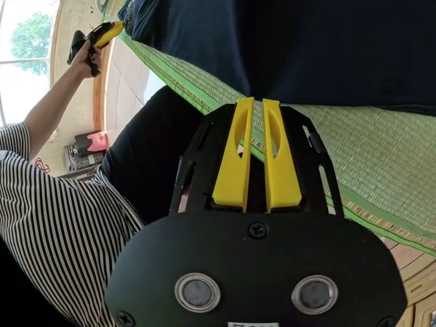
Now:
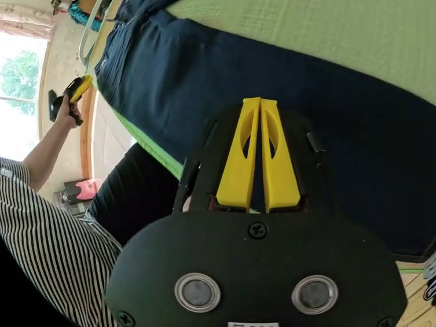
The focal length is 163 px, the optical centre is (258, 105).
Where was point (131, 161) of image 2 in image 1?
[161, 109]
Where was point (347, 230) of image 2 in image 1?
on the gripper
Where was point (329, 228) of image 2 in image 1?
on the gripper
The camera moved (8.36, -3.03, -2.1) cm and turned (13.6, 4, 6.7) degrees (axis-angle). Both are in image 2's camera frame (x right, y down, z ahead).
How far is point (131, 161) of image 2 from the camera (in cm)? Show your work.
Match in image 1: (161, 109)
Lens distortion: too large to triangulate
Depth by eye: about 31.5 cm
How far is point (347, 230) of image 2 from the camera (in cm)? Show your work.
Match in image 1: it moves with the camera, so can't triangulate
Depth by eye: about 4.2 cm
